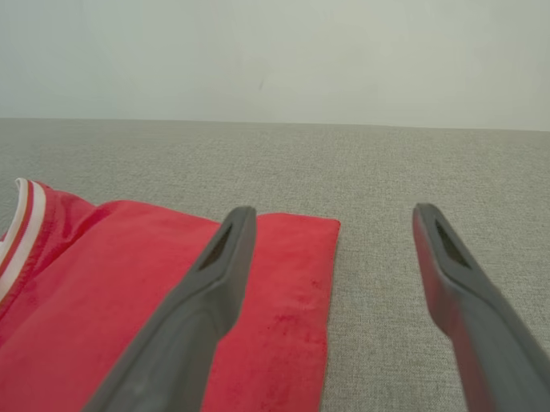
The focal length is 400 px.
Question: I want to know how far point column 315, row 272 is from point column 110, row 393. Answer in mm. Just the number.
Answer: 167

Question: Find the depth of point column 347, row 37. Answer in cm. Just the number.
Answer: 57.7

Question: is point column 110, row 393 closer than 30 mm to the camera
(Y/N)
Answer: N

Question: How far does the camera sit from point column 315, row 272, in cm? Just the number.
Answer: 22.7

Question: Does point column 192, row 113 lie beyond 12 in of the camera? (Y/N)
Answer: Y

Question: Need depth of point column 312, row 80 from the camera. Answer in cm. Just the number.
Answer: 62.2

